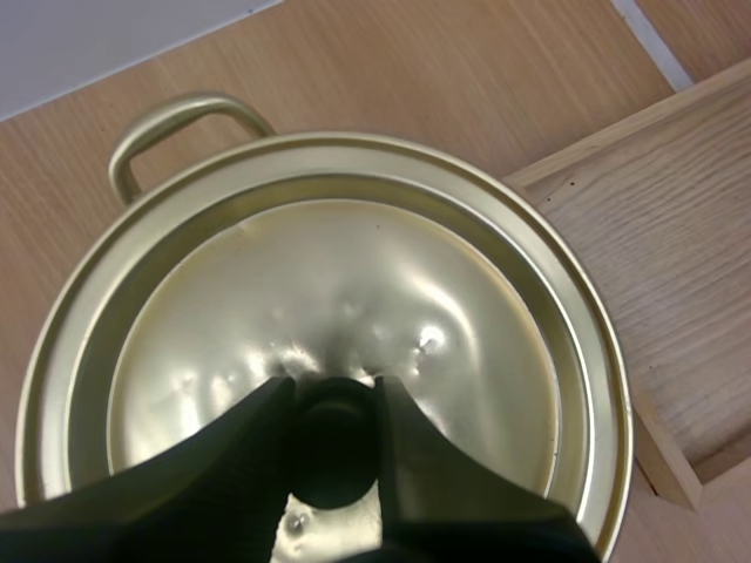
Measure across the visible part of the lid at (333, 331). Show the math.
Real span ≈ 16.5 cm
Endpoints: (57, 306), (621, 358)
Apparent span = √((621 − 57)² + (358 − 306)²) = 566 px
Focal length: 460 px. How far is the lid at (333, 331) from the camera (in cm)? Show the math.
Depth = focal length × real span / apparent span = 460 × 16.5 / 566 = 13.4 cm
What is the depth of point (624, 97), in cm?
24.3
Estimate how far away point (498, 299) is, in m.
0.142
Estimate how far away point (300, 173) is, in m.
0.138
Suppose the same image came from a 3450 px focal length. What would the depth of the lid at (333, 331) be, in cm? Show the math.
Depth = focal length × real span / apparent span = 3450 × 16.5 / 566 = 100.6 cm
